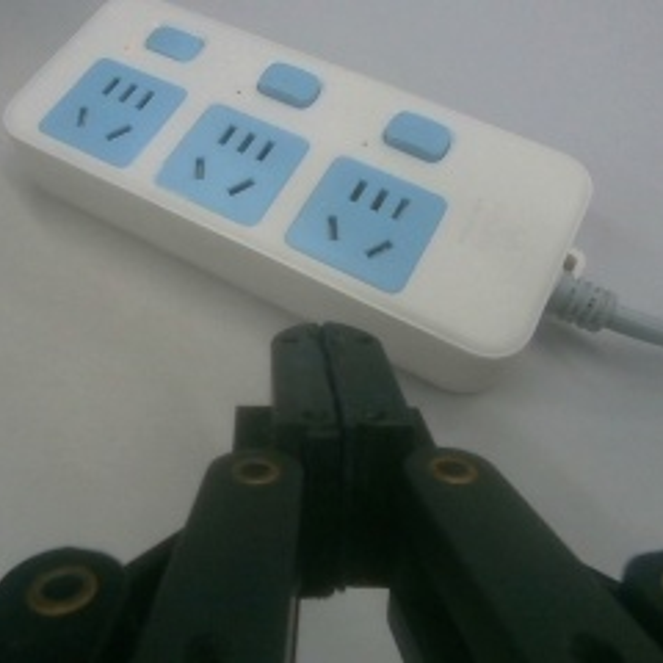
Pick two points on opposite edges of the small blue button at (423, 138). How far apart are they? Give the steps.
True span ≈ 1.8 cm
Edge pixels: (390, 121), (446, 150)
Span in pixels = √((446 - 390)² + (150 - 121)²) = 63 px
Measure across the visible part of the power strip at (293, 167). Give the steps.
True span ≈ 16.5 cm
Edge pixels: (58, 51), (548, 293)
Span in pixels = √((548 - 58)² + (293 - 51)²) = 547 px
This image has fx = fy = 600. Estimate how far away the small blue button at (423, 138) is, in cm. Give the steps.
Depth = focal length × true span / span in pixels = 600 × 1.8 / 63 = 17.1 cm
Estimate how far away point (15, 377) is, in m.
0.177
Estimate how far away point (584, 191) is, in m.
0.165
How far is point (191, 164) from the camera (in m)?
0.171
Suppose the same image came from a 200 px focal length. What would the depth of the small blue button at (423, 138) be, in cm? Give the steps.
Depth = focal length × true span / span in pixels = 200 × 1.8 / 63 = 5.7 cm
